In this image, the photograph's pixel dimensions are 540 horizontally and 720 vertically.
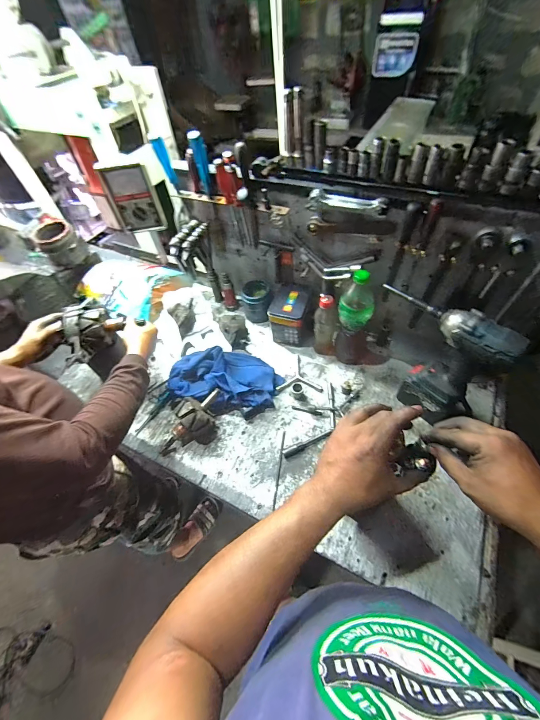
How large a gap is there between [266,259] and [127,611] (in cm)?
155.9

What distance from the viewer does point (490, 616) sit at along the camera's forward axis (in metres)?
0.493

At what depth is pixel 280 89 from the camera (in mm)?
550

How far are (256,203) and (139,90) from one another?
3.099 feet

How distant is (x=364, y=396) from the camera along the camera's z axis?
0.754m

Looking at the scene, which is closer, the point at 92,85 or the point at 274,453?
the point at 274,453

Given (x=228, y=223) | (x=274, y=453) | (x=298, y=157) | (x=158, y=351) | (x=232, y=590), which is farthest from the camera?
(x=158, y=351)

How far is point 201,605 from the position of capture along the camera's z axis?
0.319 metres

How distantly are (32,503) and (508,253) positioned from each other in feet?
3.397

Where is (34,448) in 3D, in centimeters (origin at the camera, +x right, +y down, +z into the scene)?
(-33.6, 12.7, 42.0)

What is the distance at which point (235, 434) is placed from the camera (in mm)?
733

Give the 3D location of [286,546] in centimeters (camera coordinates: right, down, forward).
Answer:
(2.0, 22.2, 35.1)

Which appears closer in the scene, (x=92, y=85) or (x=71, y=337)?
(x=71, y=337)

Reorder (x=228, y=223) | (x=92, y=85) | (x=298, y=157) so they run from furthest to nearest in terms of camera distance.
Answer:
1. (x=92, y=85)
2. (x=228, y=223)
3. (x=298, y=157)

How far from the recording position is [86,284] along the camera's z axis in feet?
3.435

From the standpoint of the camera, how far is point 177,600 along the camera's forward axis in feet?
1.094

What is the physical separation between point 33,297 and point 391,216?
3.443 feet

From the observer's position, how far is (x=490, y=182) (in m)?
0.483

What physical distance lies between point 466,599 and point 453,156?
0.747m

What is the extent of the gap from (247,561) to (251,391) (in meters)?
0.436

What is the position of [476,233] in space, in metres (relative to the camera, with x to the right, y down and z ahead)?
(0.379, -0.233, 0.540)

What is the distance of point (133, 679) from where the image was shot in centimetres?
26.6

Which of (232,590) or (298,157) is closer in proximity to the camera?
(232,590)
